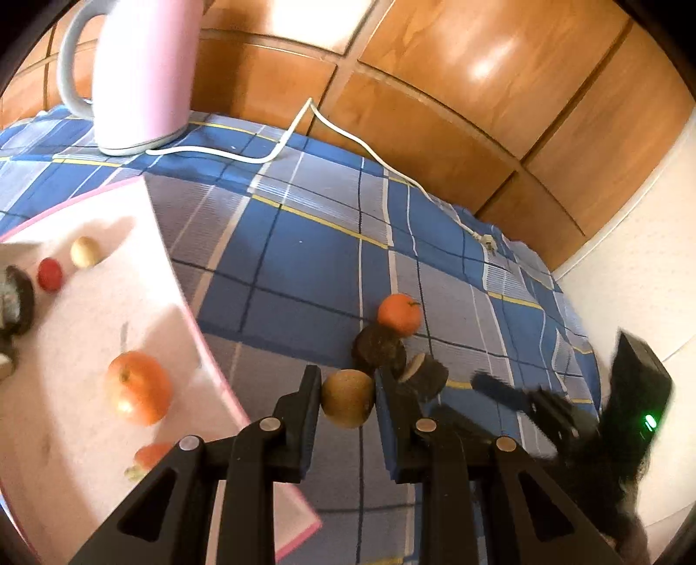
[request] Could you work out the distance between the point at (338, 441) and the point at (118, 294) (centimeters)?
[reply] Approx. 18.8 cm.
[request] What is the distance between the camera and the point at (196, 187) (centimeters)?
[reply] Approx. 22.6 cm.
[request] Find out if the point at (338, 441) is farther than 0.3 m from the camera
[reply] No.
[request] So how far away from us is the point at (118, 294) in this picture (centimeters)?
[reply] Approx. 14.0 cm.
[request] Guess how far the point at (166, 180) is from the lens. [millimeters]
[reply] Approx. 215 mm.
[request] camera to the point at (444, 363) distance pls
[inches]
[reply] Approx. 9.7 in.
